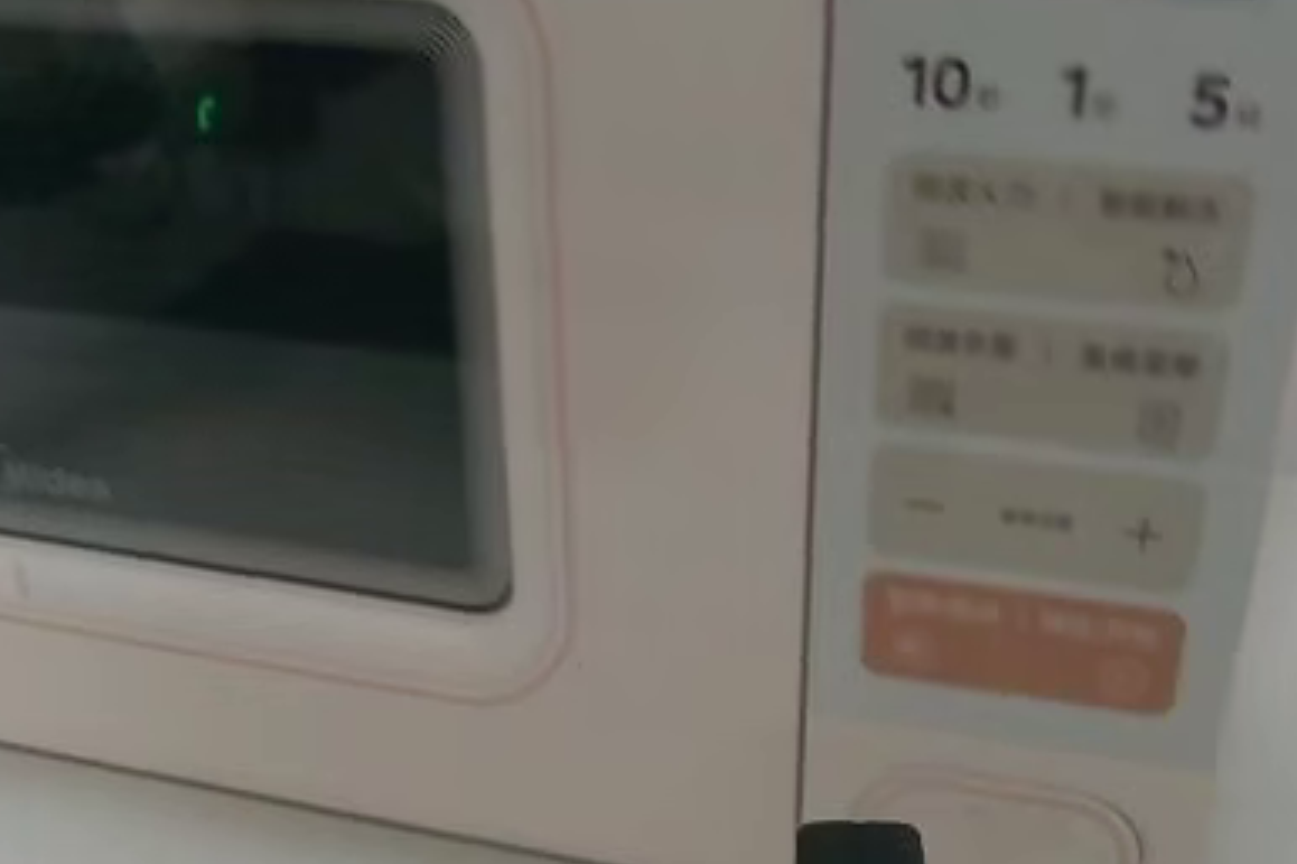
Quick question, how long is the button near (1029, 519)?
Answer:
About 5.8 cm.
